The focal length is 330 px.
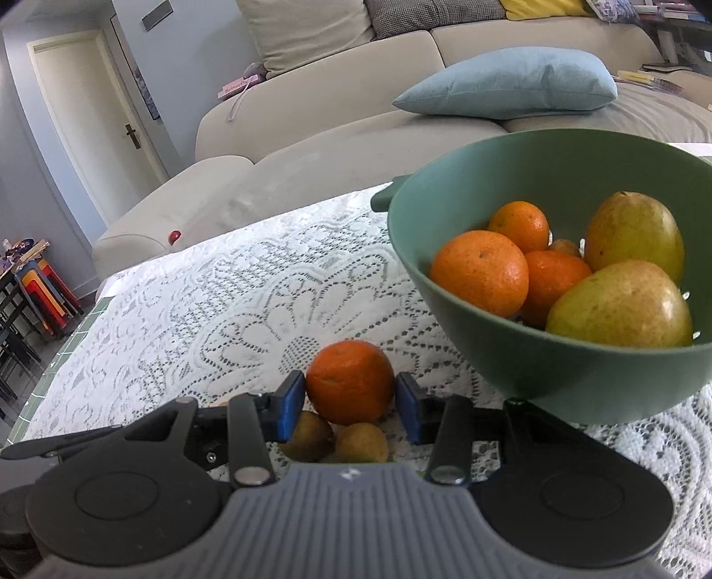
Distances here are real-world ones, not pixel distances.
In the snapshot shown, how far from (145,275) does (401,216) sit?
20.54 inches

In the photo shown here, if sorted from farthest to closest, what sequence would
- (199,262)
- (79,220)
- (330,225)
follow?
1. (79,220)
2. (199,262)
3. (330,225)

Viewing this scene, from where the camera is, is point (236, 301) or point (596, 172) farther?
point (236, 301)

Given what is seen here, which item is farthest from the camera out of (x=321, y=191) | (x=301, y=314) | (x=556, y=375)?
(x=321, y=191)

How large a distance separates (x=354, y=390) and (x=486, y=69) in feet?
2.107

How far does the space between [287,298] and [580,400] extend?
0.783 ft

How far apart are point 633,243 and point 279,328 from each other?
23.8cm

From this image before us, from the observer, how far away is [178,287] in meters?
0.404

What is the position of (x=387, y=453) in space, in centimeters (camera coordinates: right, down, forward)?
(1.5, 6.1, 12.4)

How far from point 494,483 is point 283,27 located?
4.488ft

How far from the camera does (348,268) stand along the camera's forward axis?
0.285 meters

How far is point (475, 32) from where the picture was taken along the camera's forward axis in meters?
0.795

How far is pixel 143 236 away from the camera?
26.51 inches

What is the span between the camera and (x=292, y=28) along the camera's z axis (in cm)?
90.5

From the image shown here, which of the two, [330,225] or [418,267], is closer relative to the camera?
[418,267]

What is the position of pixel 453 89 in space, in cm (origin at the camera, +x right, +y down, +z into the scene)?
(19.6, -40.4, 52.6)

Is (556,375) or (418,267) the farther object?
(418,267)

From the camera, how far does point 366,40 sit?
0.930 m

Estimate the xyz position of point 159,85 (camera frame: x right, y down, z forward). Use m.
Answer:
(-0.910, -1.021, 1.148)

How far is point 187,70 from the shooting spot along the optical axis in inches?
43.32

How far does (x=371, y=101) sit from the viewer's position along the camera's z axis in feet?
3.158

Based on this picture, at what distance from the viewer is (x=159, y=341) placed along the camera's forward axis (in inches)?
12.08

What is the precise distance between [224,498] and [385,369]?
9.5 cm
